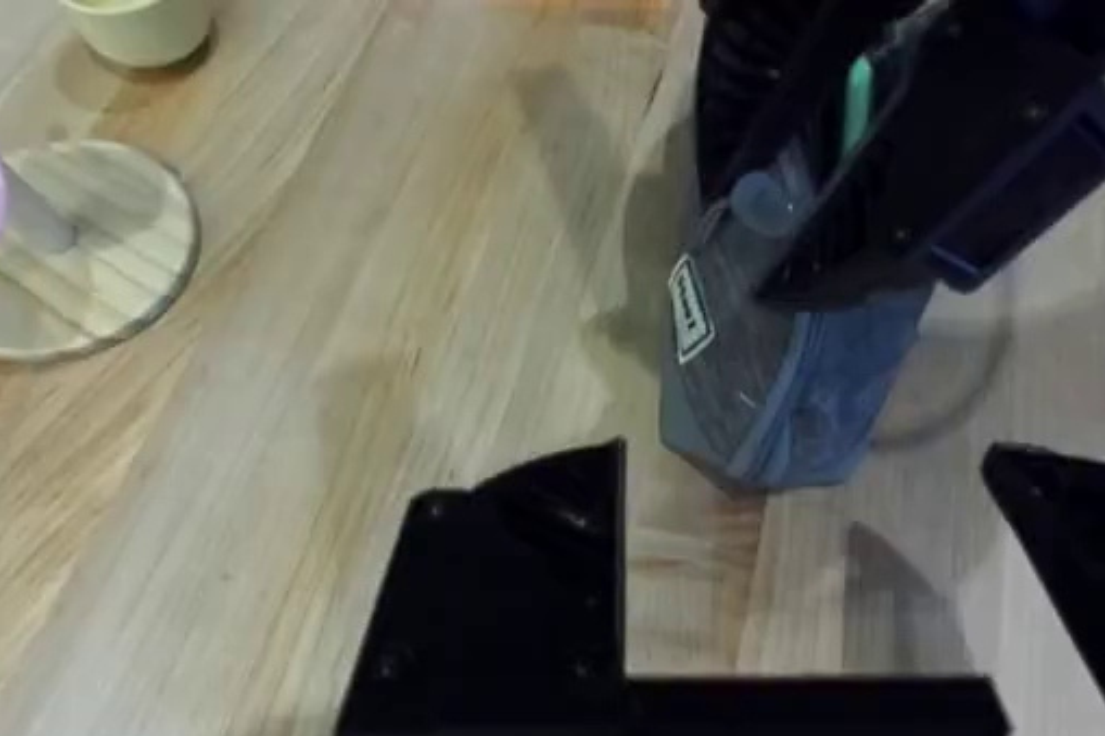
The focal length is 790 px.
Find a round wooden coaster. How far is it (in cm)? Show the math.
Position in the image: (40, 305)
Endpoints: (16, 359), (137, 150)
Size in the image = √((137 − 16)² + (359 − 150)²) = 241 px
Physical size ≈ 9.8 cm
Distance = focal length × physical size ÷ size in the image = 790 × 9.8 ÷ 241 = 32.1 cm
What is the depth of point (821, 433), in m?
0.268
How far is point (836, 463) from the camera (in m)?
0.283
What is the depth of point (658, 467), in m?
0.301
